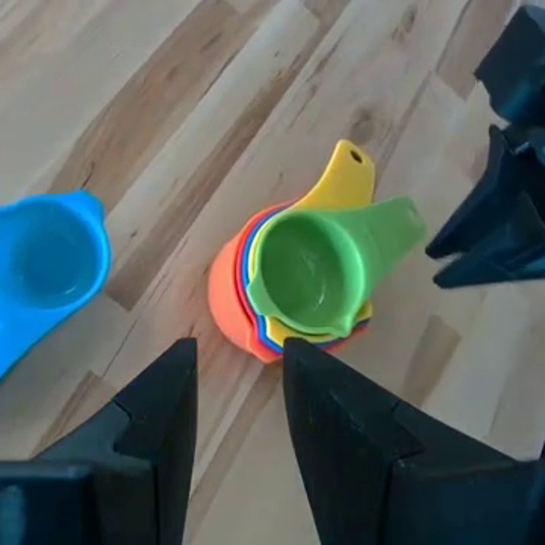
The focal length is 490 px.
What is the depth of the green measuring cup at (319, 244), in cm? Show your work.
Real size ≈ 6.5 cm
Edge pixels: (280, 213), (372, 285)
Size in pixels = √((372 − 280)² + (285 − 213)²) = 117 px
Depth = focal length × real size ÷ size in pixels = 490 × 6.5 ÷ 117 = 27.2 cm
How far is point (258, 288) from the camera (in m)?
0.245
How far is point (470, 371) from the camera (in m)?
0.362
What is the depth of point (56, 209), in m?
0.256
